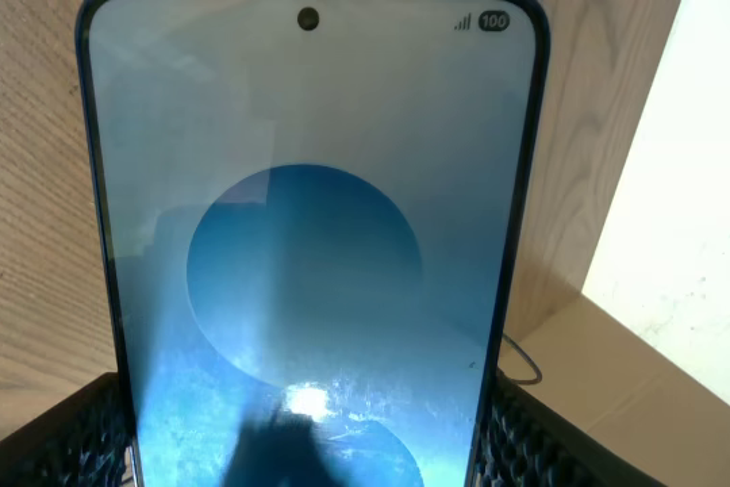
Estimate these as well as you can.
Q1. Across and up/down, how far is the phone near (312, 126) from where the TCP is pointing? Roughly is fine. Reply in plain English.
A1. 0 cm to the right and 6 cm up in the end effector's frame.

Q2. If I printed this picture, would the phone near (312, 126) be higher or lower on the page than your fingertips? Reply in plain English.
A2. In the picture, the phone near (312, 126) appears higher than the fingertips.

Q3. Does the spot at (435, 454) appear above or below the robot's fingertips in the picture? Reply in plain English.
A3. The spot at (435, 454) appears below the robot's fingertips in the picture.

